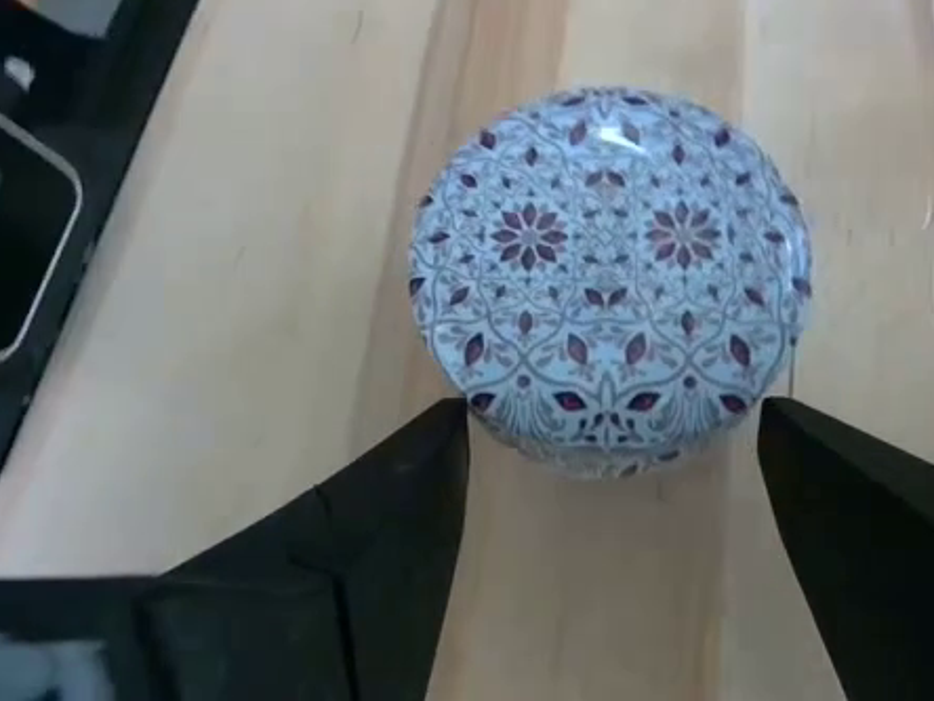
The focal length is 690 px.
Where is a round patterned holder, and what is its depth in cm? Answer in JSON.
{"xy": [613, 247], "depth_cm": 9.7}
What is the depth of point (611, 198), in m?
0.099
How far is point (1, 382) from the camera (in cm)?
13.0
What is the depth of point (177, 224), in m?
0.147
